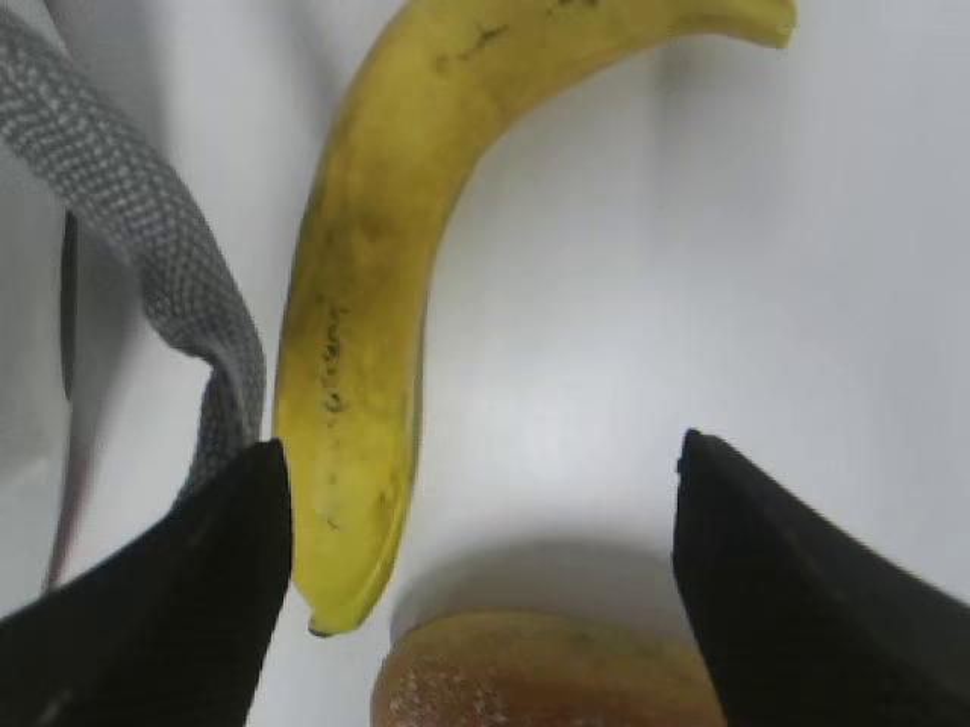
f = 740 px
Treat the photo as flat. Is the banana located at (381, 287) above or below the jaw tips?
Above.

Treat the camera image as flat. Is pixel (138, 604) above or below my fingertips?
Below.

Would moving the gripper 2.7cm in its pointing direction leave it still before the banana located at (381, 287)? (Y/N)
Y.

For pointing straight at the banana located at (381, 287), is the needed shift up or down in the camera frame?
Up.

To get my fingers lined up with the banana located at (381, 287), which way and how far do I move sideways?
Left by 2.2cm.

